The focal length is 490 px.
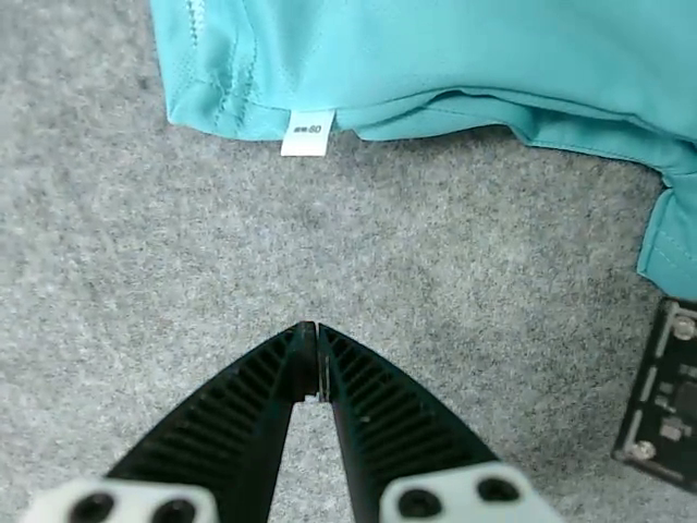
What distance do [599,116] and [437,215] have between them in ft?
0.194

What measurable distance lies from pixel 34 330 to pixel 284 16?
15.8 cm

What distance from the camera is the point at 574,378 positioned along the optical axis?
0.658 feet

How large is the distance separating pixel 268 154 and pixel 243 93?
2.4 cm

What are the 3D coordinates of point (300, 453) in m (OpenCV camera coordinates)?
(-0.016, 0.087, 0.218)

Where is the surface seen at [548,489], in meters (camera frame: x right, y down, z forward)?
(0.093, 0.103, 0.219)

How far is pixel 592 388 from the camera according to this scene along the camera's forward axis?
0.202 metres

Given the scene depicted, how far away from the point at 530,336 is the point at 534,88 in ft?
0.314

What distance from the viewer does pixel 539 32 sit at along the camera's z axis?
142 mm

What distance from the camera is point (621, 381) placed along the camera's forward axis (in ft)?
0.657

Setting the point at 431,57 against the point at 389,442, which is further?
the point at 431,57

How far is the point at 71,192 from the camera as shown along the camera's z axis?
18.2 centimetres

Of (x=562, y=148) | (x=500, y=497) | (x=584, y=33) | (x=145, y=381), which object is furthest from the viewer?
(x=145, y=381)

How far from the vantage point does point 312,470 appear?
0.221 meters

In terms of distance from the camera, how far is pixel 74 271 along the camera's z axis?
193 mm

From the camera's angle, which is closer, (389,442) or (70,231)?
(389,442)

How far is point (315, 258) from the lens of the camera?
0.188 meters

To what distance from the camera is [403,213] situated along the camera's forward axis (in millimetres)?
181

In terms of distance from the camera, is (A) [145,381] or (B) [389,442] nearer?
(B) [389,442]

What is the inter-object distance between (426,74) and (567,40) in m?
0.041

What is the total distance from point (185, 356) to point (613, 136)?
17.8 cm

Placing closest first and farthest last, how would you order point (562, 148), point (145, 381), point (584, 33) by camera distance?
point (584, 33) < point (562, 148) < point (145, 381)

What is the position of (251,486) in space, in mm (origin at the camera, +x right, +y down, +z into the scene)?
(-14, 38, 83)
